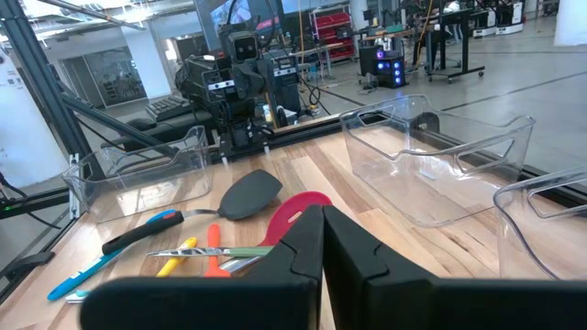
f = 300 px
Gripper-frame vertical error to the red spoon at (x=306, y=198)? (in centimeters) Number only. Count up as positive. -12.7
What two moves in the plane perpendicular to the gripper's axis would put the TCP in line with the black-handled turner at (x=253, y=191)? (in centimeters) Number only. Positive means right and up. [-8.1, -16.4]
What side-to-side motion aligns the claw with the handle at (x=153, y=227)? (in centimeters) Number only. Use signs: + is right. -22.6
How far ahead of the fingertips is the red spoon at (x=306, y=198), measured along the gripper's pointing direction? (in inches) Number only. 10.5
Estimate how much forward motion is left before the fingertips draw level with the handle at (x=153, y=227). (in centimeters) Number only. 29.4
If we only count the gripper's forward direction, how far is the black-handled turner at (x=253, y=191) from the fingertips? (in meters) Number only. 0.366
